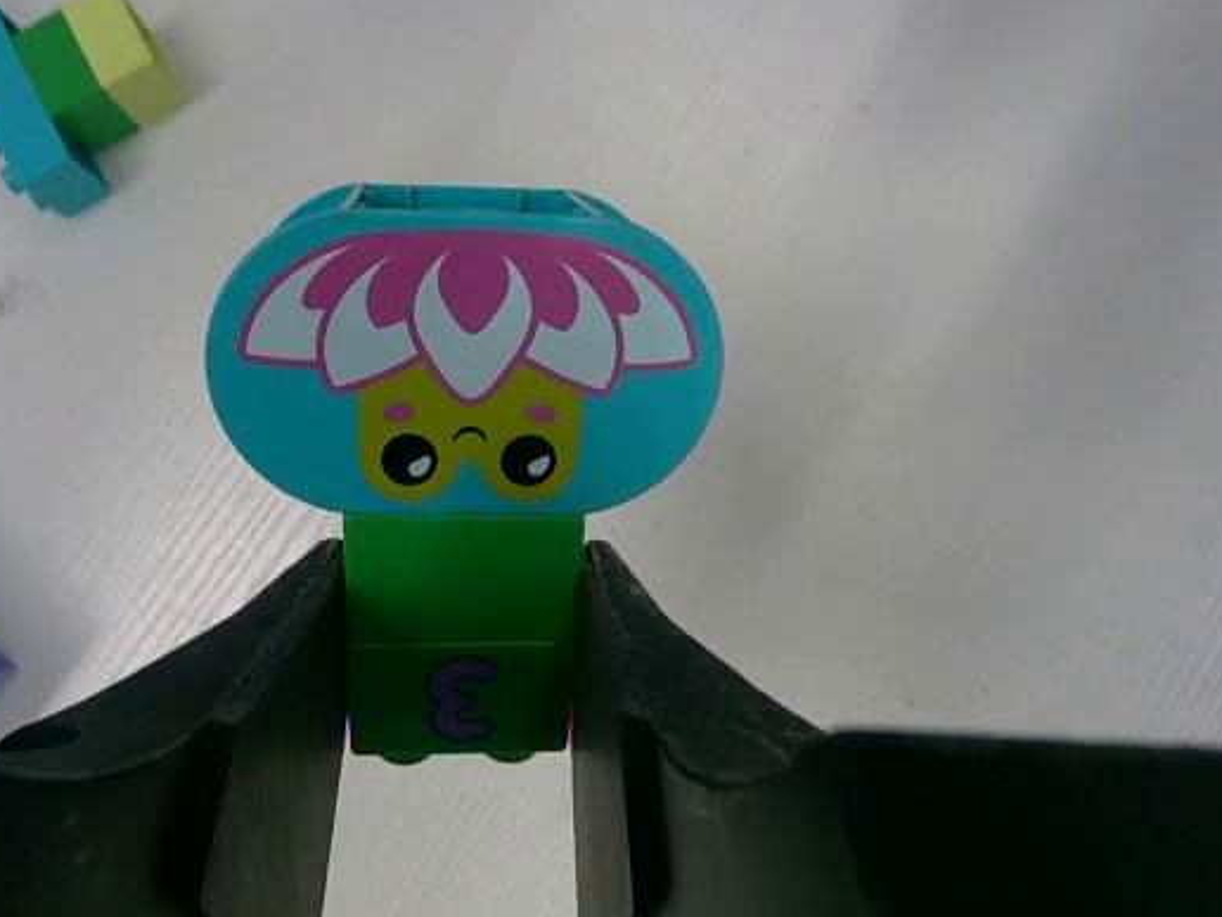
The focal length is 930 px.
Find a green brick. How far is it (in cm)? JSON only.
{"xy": [74, 95], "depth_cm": 29.3}
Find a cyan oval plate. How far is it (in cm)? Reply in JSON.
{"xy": [432, 349], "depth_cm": 10.9}
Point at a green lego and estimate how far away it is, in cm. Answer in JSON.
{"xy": [493, 700], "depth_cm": 13.3}
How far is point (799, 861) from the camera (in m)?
0.043
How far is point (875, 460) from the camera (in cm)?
30.2
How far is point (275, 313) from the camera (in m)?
0.106
